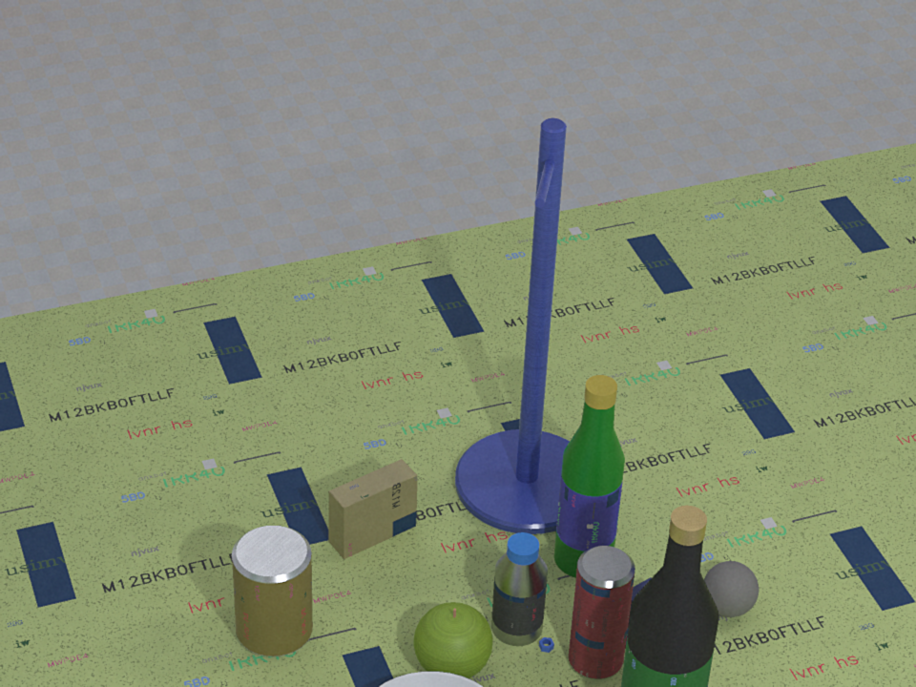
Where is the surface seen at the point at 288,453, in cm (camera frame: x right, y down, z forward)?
(-17.9, 11.7, 219.2)

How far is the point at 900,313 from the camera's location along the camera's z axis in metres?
2.408

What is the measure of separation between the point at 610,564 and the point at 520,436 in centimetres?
25.3

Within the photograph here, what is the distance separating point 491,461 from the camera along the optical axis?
2173mm

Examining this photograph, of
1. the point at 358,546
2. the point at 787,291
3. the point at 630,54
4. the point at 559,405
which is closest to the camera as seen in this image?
the point at 358,546

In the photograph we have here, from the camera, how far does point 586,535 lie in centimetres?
202.7

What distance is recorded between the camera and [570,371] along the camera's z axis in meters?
2.309

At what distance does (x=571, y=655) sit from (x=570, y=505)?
14.7cm

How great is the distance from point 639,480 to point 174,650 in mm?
525

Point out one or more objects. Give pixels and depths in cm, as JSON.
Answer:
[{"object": "box", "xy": [372, 509], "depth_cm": 205.6}]

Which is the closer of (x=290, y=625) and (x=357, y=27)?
(x=290, y=625)

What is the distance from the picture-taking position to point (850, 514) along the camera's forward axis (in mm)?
2150

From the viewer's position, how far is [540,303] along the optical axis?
1.995 metres

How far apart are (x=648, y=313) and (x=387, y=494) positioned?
1.574 ft

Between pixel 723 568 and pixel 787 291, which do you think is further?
pixel 787 291

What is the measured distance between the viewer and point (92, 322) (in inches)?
92.35

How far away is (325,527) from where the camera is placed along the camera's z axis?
2110mm

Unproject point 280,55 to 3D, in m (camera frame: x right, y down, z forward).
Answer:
(-0.389, -0.629, 4.529)
